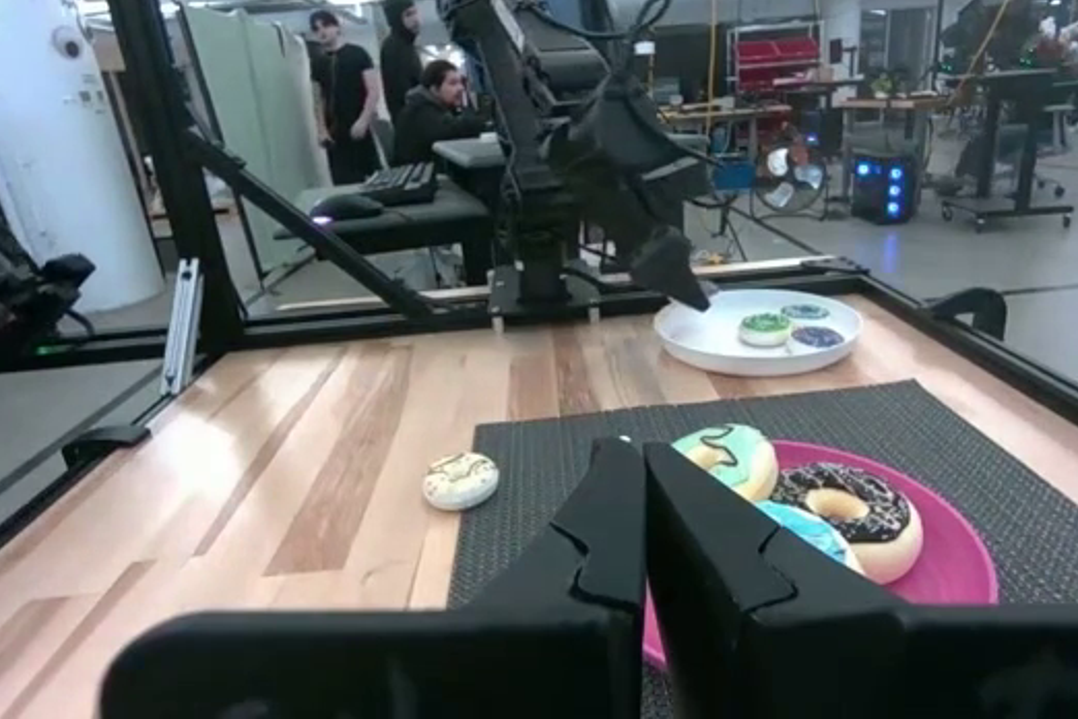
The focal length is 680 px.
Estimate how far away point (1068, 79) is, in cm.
360.5
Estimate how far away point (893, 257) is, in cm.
334.6
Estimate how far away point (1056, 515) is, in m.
0.37
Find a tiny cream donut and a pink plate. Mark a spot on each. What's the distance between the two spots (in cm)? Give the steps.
Tiny cream donut: at (461, 478), depth ≈ 43.0 cm
Pink plate: at (953, 575), depth ≈ 31.3 cm
Gap across the image ≈ 25.0 cm
Depth gap = 43.0 - 31.3 = 11.7 cm
Total distance = sqrt(gap across the image^2 + depth gap^2) = sqrt(25.0^2 + 11.7^2) = 27.6 cm
